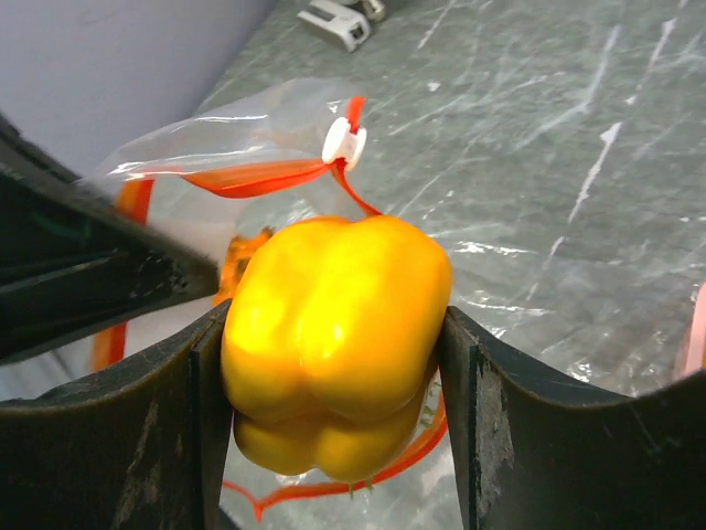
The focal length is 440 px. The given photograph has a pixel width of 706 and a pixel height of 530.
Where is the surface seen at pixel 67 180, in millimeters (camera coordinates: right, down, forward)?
(-98, -27, 143)

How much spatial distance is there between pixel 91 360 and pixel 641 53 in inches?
17.95

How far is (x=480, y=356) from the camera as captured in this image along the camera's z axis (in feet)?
0.313

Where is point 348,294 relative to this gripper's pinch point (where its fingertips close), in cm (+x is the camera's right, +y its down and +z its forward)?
(0.0, -0.9, -4.1)

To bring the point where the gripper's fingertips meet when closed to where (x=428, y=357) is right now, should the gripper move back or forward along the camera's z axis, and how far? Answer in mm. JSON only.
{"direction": "back", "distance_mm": 32}

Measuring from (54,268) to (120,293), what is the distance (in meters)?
0.021

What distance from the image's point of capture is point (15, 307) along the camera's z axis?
0.136 meters

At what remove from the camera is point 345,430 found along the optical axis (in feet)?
0.363

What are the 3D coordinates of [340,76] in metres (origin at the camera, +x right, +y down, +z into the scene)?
(-0.025, -0.218, 0.509)

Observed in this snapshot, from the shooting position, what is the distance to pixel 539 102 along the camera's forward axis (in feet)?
1.277

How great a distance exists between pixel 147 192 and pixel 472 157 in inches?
12.09

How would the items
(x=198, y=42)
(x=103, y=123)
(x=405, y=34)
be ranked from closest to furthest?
1. (x=405, y=34)
2. (x=103, y=123)
3. (x=198, y=42)

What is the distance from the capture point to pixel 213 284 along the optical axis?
17.1 centimetres

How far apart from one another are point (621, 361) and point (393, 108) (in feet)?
1.035

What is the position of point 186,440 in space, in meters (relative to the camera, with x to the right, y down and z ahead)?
(-0.037, 0.038, 0.092)

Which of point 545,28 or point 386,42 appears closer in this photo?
point 545,28

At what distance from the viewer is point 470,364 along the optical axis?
0.101 metres

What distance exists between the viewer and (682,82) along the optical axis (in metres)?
0.346

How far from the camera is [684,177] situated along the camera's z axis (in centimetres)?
31.5

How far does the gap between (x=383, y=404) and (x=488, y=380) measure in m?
0.028

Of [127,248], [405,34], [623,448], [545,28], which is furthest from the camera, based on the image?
[405,34]

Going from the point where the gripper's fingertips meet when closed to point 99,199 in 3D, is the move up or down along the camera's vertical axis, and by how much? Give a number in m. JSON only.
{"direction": "up", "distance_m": 0.038}

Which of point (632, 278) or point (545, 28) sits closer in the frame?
point (632, 278)

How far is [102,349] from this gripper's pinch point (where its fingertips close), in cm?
9.4

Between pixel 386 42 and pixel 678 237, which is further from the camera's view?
pixel 386 42

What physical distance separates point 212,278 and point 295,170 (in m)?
0.055

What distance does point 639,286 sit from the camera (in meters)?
0.296
